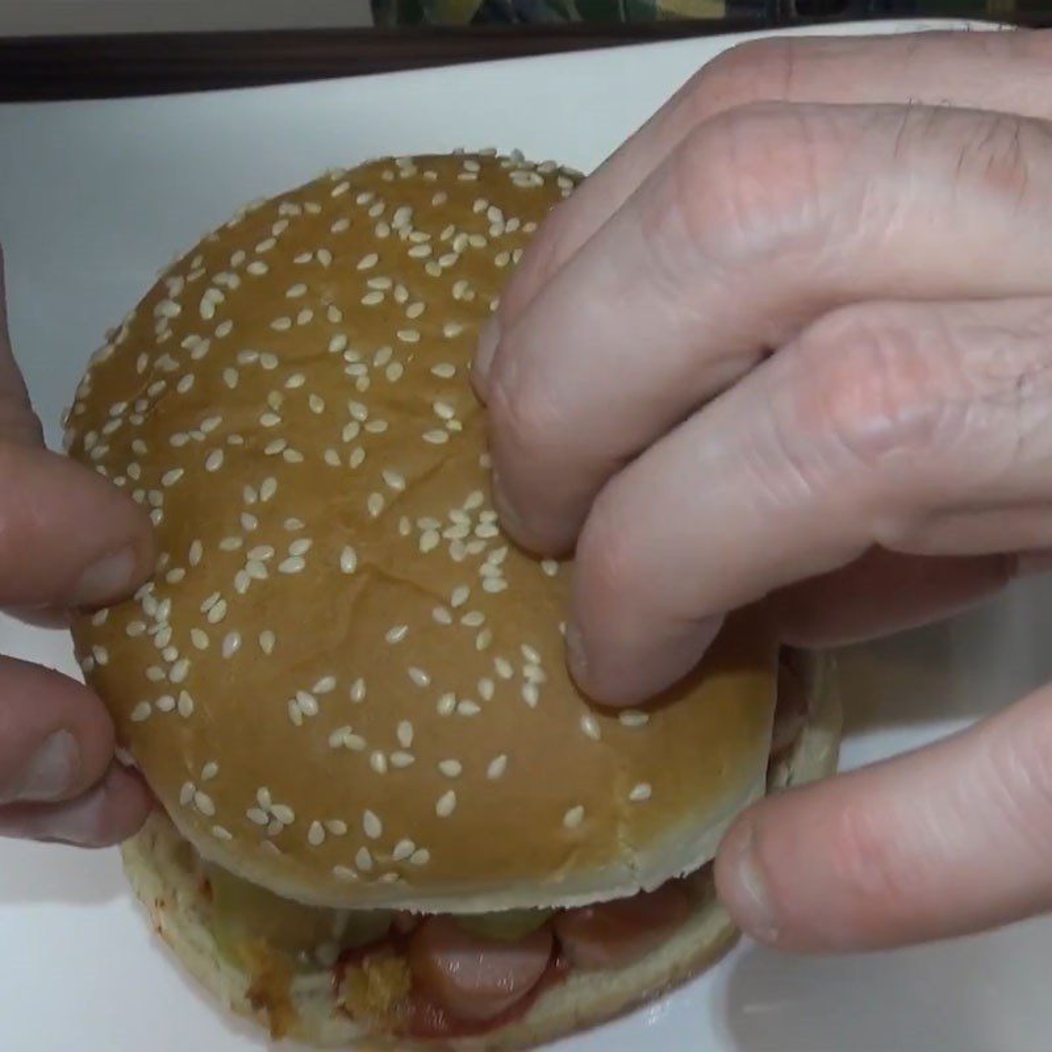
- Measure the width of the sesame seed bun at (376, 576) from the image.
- 10.5 centimeters
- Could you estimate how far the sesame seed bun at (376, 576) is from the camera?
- 28.6 centimeters
